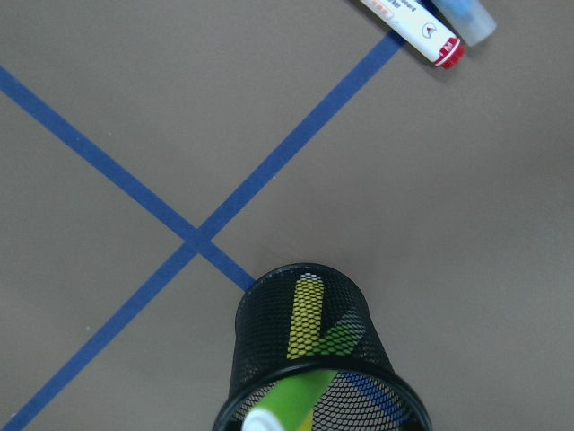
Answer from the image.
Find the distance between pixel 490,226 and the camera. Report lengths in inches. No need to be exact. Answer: approximately 9 in
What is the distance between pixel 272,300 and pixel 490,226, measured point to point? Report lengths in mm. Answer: approximately 134 mm
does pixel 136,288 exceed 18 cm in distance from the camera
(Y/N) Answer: Y
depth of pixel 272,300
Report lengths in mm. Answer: approximately 215 mm
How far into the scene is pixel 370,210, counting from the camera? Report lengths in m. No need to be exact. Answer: approximately 0.23 m
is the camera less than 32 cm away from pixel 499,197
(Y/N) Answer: Y
